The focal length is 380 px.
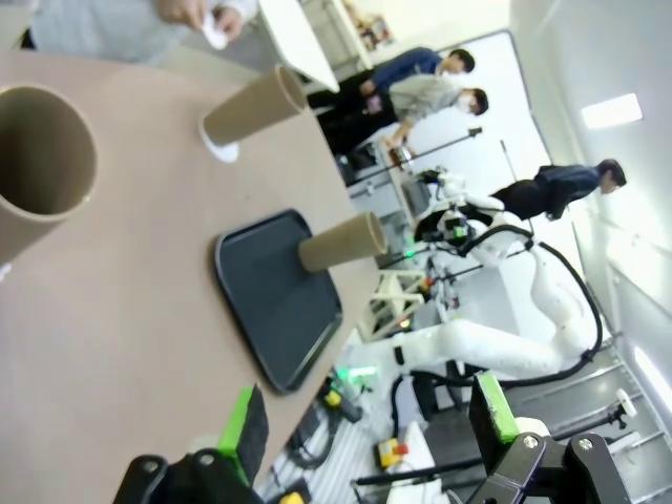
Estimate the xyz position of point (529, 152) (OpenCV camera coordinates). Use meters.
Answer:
(1.630, -0.886, 2.872)

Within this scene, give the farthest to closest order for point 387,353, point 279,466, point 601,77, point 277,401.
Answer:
point 601,77 → point 387,353 → point 279,466 → point 277,401

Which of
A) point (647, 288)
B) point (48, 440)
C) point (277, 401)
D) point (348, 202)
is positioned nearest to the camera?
point (48, 440)

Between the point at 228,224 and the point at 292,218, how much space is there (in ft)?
0.712

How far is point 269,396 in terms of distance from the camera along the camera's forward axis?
52.3 centimetres

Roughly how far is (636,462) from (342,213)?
3.173 meters

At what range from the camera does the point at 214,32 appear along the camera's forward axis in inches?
23.49

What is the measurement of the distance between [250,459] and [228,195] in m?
0.545

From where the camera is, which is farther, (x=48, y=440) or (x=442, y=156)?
(x=442, y=156)

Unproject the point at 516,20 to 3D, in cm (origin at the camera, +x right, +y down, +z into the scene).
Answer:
(160.4, -211.6, 269.3)

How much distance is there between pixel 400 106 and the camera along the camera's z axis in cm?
226.8

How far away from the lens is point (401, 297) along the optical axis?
7.080 feet

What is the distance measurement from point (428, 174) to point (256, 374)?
225.7cm

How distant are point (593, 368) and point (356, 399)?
3593mm

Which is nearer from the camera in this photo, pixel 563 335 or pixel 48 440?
pixel 48 440

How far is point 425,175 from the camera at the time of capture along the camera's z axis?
2532 mm

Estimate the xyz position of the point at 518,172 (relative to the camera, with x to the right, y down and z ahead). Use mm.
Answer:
(1532, -718, 2933)

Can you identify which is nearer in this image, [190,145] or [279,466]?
[190,145]

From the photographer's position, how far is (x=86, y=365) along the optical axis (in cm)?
29.0

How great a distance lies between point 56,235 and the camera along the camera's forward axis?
0.299 meters

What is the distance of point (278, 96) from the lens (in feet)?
1.725

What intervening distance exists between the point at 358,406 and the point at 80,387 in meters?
0.833

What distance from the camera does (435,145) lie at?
118.58 inches
